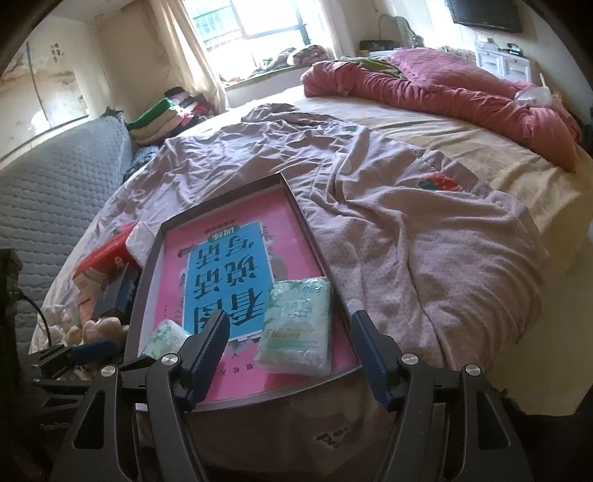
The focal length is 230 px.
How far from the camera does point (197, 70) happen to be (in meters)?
1.802

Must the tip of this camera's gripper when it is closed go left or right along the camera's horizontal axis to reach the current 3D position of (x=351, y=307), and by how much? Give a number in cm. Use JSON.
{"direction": "right", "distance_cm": 4.8}

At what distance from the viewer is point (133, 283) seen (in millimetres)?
247

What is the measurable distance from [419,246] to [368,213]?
6.9 cm

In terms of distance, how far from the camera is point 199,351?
0.262 feet

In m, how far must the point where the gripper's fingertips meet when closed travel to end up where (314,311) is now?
0.042

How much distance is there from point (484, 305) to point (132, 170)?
168.3 cm

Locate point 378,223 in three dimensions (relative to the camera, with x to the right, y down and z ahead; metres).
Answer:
(0.094, -0.033, 0.237)

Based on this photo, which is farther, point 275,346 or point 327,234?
point 327,234

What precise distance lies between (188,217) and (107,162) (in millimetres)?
1316

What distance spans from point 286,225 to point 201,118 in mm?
2010

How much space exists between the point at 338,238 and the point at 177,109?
6.634 feet

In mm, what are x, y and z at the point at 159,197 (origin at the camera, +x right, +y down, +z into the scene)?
(-357, -150, 529)

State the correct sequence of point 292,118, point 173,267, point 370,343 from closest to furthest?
1. point 370,343
2. point 173,267
3. point 292,118

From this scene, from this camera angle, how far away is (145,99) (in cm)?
184.1

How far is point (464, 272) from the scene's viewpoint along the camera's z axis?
17.7 centimetres

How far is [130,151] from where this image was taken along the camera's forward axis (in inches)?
51.85

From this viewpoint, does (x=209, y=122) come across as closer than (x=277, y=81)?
Yes

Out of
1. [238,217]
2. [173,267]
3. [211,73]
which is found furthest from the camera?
[211,73]

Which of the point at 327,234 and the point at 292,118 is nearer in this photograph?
the point at 327,234

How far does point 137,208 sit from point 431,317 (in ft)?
2.420

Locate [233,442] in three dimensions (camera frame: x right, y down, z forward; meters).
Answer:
(-0.053, 0.171, 0.149)

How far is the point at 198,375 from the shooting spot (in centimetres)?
7.2

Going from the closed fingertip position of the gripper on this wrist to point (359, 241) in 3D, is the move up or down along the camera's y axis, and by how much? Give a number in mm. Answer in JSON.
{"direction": "up", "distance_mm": 49}

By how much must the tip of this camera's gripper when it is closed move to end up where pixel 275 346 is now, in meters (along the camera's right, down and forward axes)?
(-0.013, 0.029, 0.024)

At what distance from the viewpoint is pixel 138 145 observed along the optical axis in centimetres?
145.7

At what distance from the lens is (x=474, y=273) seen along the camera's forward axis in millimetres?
172
